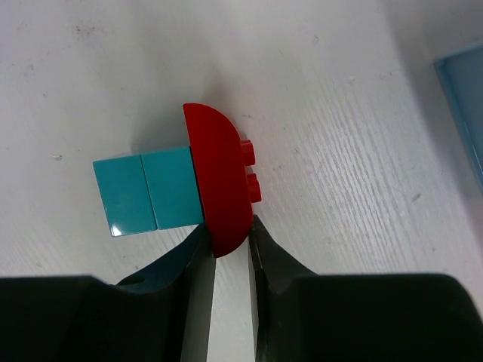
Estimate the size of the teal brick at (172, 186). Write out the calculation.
Actual size ≈ 3.2 cm
Edge pixels: (165, 150), (180, 226)
Size in the image = √((180 − 165)² + (226 − 150)²) = 77 px
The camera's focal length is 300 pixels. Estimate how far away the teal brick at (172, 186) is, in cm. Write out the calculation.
Depth = focal length × actual size ÷ size in the image = 300 × 3.2 ÷ 77 = 12.5 cm
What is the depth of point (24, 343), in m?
0.030
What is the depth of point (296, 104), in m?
0.139
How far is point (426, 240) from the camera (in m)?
0.151
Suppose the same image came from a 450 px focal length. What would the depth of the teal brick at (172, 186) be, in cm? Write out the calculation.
Depth = focal length × actual size ÷ size in the image = 450 × 3.2 ÷ 77 = 18.7 cm
